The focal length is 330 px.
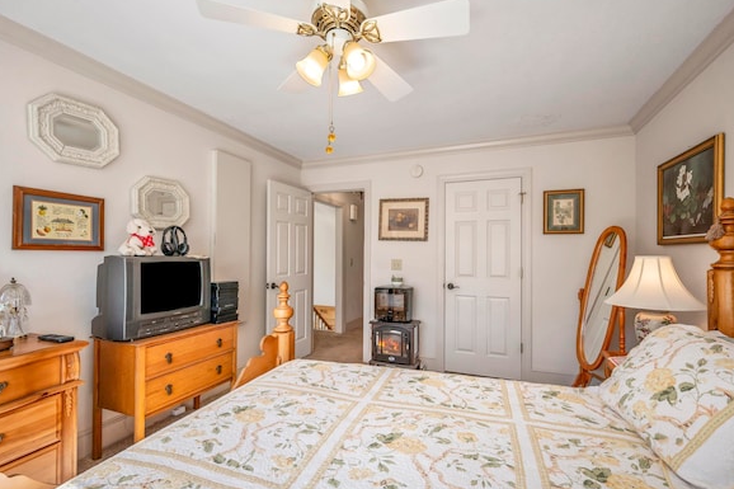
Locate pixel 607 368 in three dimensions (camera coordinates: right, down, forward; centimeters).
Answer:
(153, 79, 203)

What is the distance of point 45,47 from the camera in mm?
1915

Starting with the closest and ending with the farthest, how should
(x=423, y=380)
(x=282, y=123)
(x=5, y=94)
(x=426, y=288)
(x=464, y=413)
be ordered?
1. (x=464, y=413)
2. (x=423, y=380)
3. (x=5, y=94)
4. (x=282, y=123)
5. (x=426, y=288)

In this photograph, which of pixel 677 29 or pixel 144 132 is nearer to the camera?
pixel 677 29

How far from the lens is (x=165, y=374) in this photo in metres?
2.09

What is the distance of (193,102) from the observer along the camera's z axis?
2663 millimetres

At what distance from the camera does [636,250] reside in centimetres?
285

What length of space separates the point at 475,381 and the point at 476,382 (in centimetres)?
1

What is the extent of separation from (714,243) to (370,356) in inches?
123

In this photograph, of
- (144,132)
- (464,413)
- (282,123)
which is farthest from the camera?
(282,123)

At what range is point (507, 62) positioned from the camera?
2000 mm

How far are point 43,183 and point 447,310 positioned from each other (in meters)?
3.29

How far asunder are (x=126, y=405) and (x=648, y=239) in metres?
3.88

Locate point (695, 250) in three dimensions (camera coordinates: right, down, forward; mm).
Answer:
(1983, 41, 1936)

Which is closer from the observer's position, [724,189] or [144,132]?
[724,189]

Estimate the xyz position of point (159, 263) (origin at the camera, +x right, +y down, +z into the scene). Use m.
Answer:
(-1.30, 0.12, 2.15)

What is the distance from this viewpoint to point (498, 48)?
1.87 m

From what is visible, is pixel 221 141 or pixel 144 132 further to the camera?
pixel 221 141

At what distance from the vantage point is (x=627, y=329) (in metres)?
2.85

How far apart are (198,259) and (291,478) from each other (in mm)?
1928

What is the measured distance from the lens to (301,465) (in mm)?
878

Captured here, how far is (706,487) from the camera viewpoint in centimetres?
73

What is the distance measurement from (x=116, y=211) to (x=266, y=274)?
150 cm
